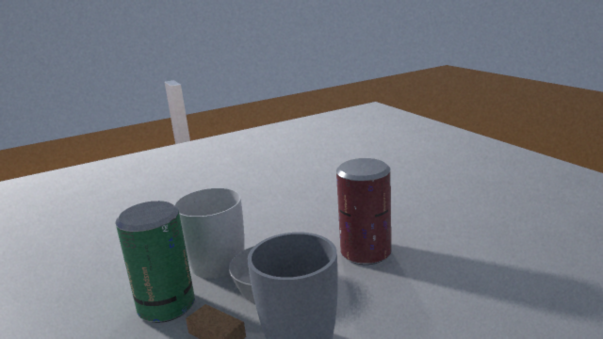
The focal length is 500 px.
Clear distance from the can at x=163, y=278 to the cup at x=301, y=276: 10.2 cm
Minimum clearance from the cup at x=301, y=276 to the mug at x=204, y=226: 11.7 cm
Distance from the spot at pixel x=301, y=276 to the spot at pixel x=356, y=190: 18.7 cm
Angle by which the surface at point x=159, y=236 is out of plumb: 0 degrees
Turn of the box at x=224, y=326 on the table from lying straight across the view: 37 degrees
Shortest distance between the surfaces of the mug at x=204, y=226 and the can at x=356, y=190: 12.1 cm
